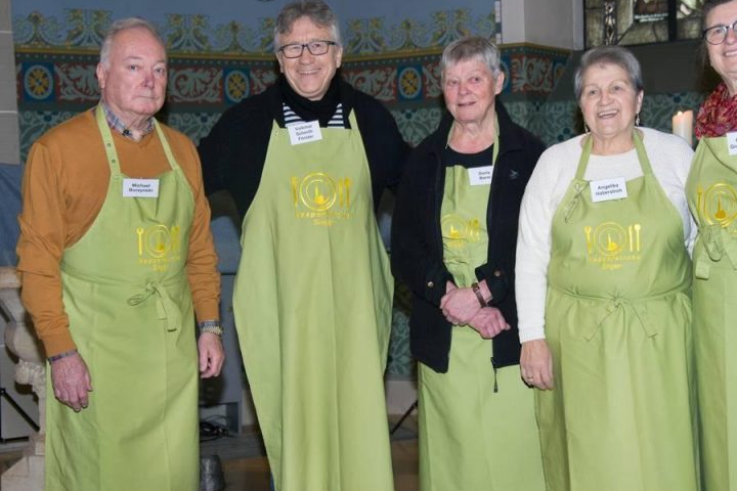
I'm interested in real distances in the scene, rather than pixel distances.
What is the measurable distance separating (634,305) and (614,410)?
0.28 meters

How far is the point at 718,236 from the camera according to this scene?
8.93ft

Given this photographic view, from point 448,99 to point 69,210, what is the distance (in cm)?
112

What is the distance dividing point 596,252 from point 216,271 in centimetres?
113

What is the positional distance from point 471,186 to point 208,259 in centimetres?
80

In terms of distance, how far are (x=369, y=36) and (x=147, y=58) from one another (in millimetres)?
3628

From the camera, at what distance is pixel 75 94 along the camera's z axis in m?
6.11

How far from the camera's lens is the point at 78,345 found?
2.86 m

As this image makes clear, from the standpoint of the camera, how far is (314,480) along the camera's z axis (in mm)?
3223

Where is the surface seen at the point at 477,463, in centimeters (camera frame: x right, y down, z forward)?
(32, 64, 317)

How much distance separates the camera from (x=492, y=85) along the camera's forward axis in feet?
10.4

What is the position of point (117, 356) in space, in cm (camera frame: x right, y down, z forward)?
(-66, 29, 288)

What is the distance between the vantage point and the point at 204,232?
125 inches

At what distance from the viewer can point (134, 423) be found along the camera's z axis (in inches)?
115

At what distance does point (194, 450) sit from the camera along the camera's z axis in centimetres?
307

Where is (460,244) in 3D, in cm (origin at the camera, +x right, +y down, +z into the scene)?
(27, 0, 317)

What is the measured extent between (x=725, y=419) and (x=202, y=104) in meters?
4.26

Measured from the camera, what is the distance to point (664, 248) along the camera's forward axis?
110 inches
